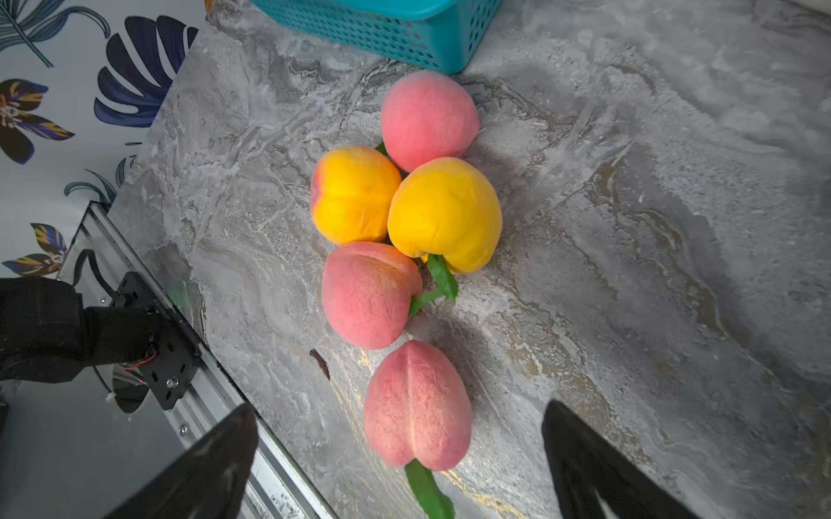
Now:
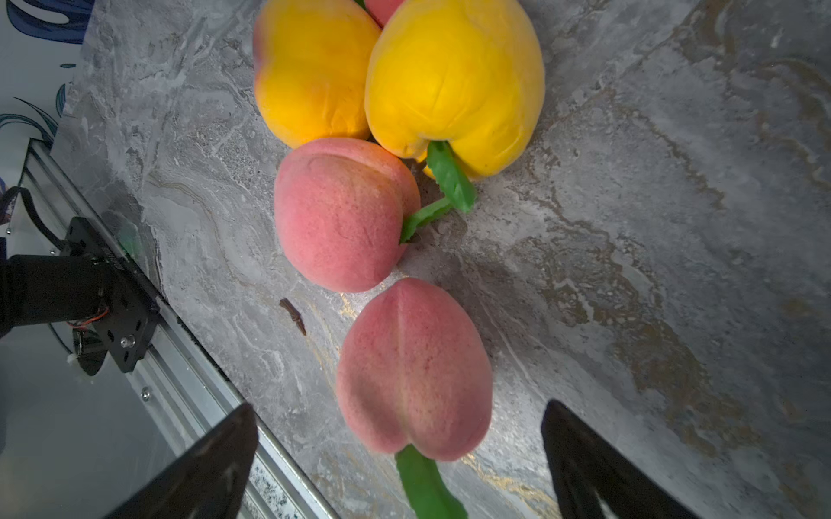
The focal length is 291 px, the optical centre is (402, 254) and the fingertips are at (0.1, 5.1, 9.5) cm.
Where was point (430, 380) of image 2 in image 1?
[429, 412]
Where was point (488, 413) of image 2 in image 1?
[468, 437]
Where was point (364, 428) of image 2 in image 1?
[384, 446]
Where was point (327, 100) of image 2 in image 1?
[362, 218]
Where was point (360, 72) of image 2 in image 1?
[385, 200]
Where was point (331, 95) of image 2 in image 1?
[365, 216]
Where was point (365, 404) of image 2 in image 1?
[386, 429]
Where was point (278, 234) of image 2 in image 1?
[319, 303]
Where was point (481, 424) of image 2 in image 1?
[463, 443]
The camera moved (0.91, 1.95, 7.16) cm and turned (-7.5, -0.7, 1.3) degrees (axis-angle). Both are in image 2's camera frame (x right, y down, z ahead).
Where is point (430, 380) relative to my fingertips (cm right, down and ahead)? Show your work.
Match in image 1: (429, 412)
Lens distortion: small, but non-square pixels can throw off triangulation
Depth by eye ≈ 10.1 cm
Right of the camera ≈ 1.0 cm
Down from the camera ≈ 4.1 cm
From the fingertips = (right, down, depth) - fingertips = (1.0, 4.1, 10.1) - (0.1, 5.1, 9.5) = (0.9, -1.0, 0.6) cm
Between the fingers? maybe
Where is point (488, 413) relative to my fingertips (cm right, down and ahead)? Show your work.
Match in image 1: (468, 437)
Lens distortion: small, but non-square pixels can throw off triangulation
Depth by eye ≈ 11.3 cm
Right of the camera ≈ 3.4 cm
Down from the camera ≈ 5.8 cm
From the fingertips = (right, down, depth) - fingertips = (3.4, 5.8, 11.3) - (0.1, 5.1, 9.5) = (3.3, 0.7, 1.8) cm
Between the fingers? maybe
